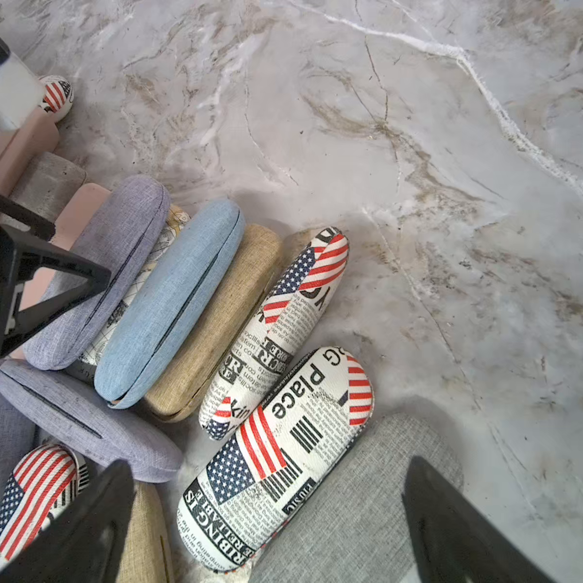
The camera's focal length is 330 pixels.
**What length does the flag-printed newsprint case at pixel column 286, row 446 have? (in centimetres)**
15.9 cm

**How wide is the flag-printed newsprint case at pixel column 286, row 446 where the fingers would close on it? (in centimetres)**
5.9 cm

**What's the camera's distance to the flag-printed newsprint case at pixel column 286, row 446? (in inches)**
8.3 in

